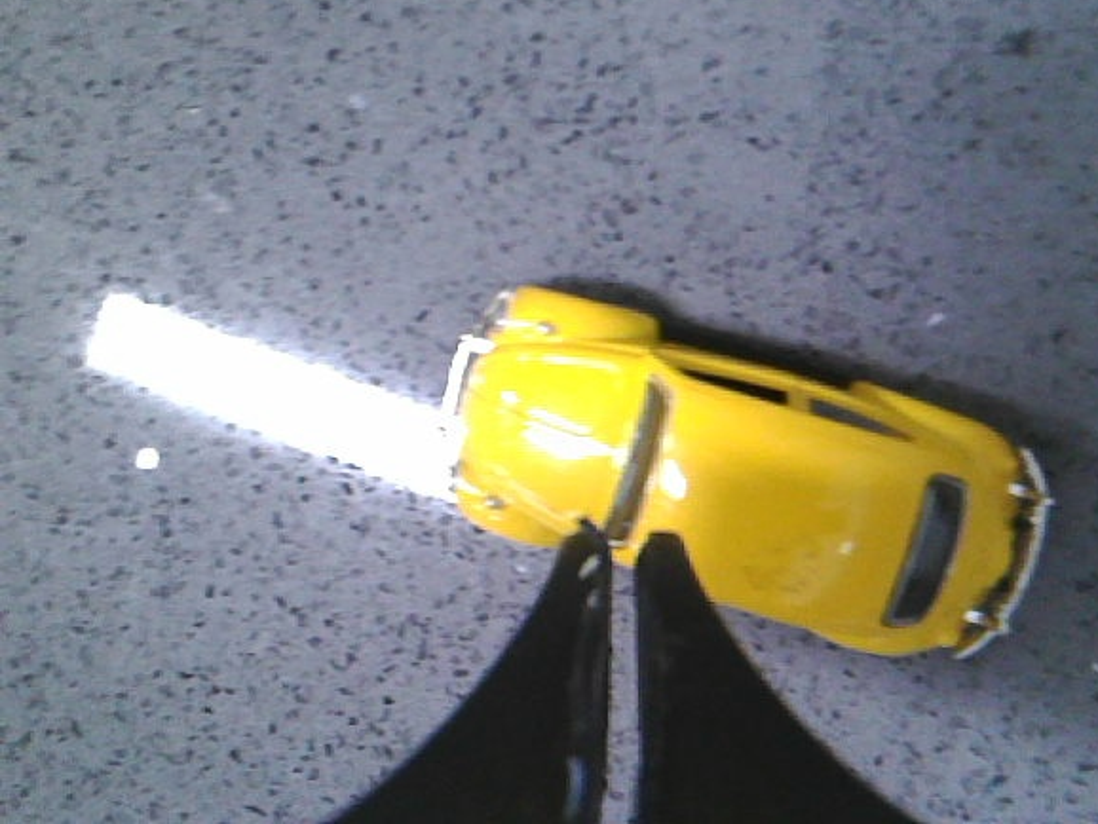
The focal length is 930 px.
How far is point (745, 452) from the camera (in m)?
0.15
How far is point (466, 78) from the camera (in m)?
0.20
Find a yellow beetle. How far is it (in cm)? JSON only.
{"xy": [863, 515], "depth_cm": 15.2}
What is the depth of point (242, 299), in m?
0.20
